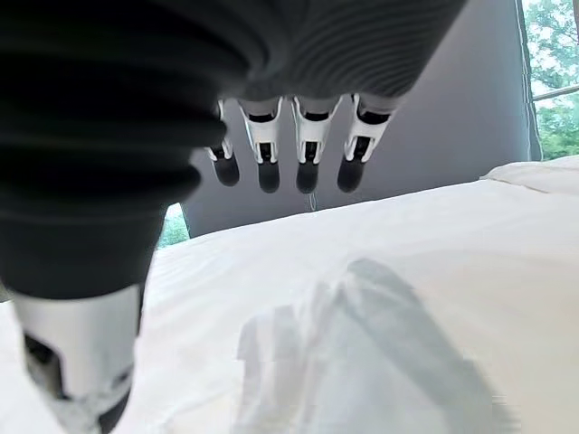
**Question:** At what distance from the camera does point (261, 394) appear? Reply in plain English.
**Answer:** In camera coordinates, point (261, 394) has a depth of 18.1 centimetres.

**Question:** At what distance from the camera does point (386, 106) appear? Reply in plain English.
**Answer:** In camera coordinates, point (386, 106) has a depth of 10.0 centimetres.

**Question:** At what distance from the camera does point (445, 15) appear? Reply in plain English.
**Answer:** In camera coordinates, point (445, 15) has a depth of 6.3 centimetres.

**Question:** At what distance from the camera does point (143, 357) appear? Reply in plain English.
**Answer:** In camera coordinates, point (143, 357) has a depth of 25.3 centimetres.

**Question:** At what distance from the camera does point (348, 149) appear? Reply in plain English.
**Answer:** In camera coordinates, point (348, 149) has a depth of 15.1 centimetres.

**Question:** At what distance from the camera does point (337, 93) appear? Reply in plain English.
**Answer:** In camera coordinates, point (337, 93) has a depth of 8.3 centimetres.

